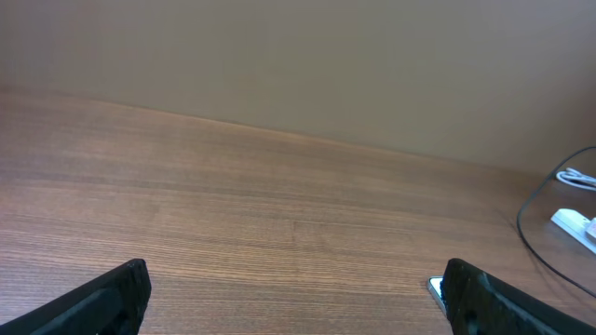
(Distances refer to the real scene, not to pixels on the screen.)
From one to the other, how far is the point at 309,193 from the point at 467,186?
356mm

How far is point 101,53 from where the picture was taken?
20.40 inches

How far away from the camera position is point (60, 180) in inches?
14.07

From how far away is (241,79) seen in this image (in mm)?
565

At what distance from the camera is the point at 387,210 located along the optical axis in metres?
0.47

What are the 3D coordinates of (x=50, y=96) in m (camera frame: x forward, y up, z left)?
(0.533, 0.129, 0.443)

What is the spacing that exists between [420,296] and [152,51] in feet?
1.83

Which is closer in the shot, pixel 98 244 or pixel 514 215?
pixel 98 244

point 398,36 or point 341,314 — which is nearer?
point 341,314

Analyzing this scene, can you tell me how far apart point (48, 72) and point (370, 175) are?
0.60 m

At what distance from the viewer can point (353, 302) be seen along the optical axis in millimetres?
303

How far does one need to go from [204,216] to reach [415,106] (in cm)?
48.3

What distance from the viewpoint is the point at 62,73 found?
1.733 ft

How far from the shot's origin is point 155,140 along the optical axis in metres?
0.49

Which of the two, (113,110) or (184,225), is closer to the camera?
(184,225)

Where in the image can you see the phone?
(435, 288)

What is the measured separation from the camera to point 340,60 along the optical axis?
1.849ft

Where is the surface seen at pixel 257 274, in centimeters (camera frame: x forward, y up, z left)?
(30.6, -10.8, 4.2)
